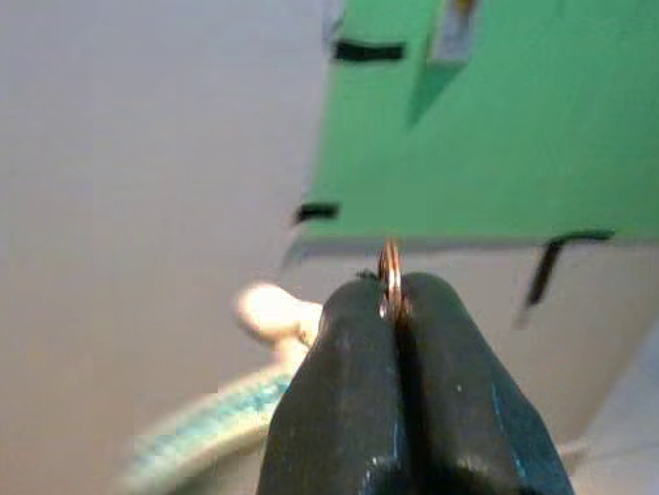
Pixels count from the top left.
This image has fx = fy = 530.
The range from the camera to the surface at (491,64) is 49 centimetres.
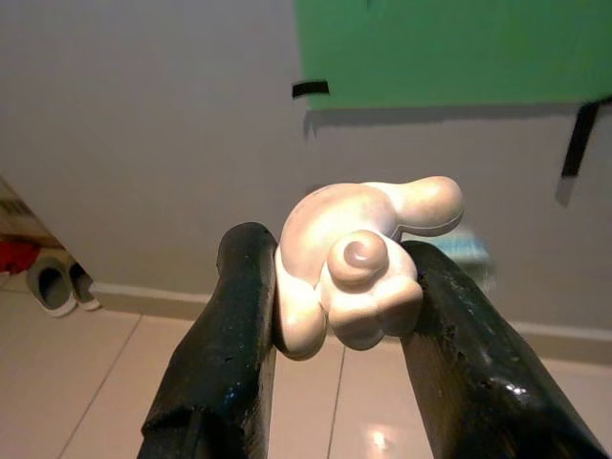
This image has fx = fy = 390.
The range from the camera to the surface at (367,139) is 54 centimetres.
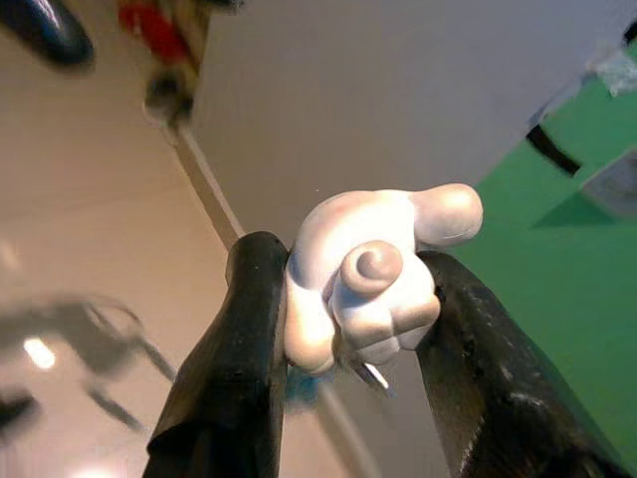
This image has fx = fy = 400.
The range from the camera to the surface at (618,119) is 35 centimetres.
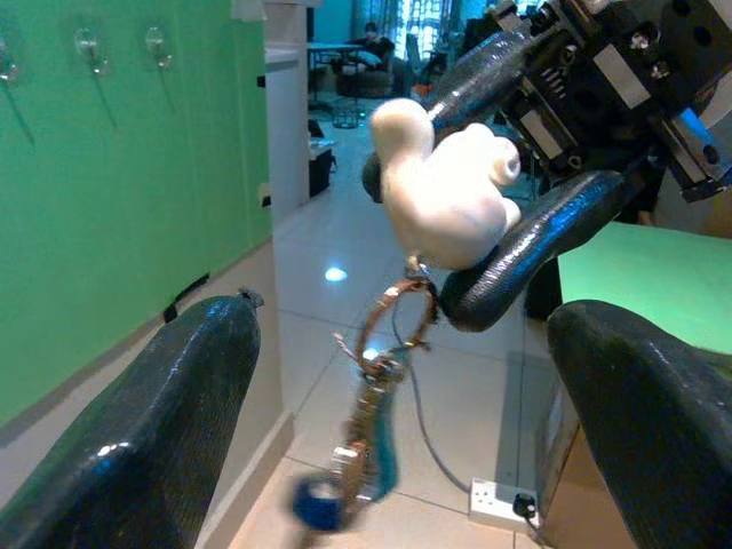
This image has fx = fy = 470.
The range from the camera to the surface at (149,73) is 51 centimetres.
